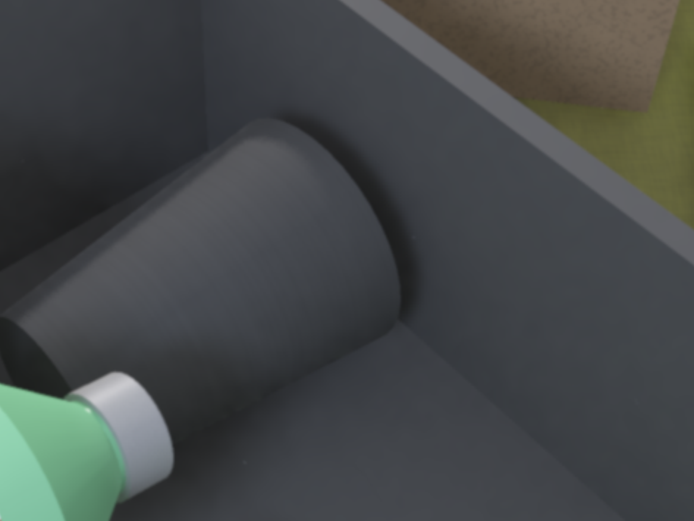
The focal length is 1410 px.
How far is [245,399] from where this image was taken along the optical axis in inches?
16.72

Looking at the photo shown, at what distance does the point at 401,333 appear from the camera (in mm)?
486

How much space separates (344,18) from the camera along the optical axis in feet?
1.384

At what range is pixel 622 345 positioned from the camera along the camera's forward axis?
39.7cm

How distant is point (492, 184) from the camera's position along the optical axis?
0.406 metres
